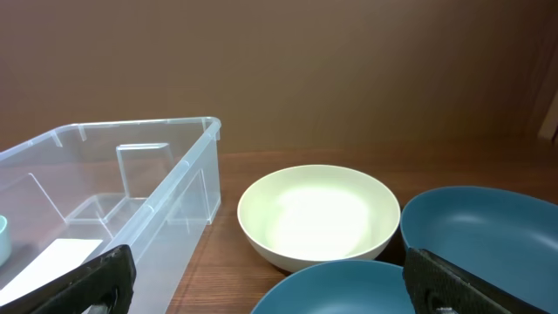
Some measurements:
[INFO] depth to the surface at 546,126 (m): 0.600
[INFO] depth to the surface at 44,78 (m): 0.580
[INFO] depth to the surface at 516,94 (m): 0.583
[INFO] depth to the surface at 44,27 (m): 0.537
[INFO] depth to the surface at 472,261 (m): 0.316
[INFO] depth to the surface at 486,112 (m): 0.602
